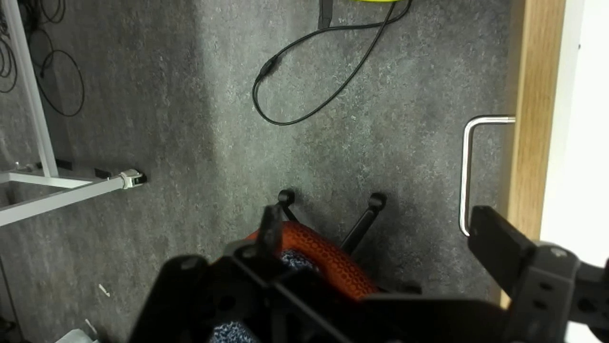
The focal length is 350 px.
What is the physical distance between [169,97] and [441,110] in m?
1.044

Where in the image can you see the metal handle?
(465,176)

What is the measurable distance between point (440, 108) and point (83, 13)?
1536 mm

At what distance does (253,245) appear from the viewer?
0.390 ft

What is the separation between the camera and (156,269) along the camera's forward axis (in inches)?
68.67

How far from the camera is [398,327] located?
0.076m

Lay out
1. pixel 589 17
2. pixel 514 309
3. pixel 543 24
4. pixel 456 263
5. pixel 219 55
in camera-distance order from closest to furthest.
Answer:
pixel 514 309 < pixel 543 24 < pixel 589 17 < pixel 456 263 < pixel 219 55

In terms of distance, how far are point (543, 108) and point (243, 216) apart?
51.46 inches

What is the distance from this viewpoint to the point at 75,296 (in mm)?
2180

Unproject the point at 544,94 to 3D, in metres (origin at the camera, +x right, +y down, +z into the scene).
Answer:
(0.138, -0.045, 0.202)

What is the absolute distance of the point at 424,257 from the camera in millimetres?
1138

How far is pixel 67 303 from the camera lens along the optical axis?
225.1cm

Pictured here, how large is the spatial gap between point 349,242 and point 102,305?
5.661 feet

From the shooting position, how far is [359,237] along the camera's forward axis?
1.142 m

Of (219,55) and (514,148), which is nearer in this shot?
(514,148)

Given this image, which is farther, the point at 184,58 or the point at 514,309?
the point at 184,58

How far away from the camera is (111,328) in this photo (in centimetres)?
209.5

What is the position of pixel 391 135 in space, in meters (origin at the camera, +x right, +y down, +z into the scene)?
(0.268, -0.115, 1.089)
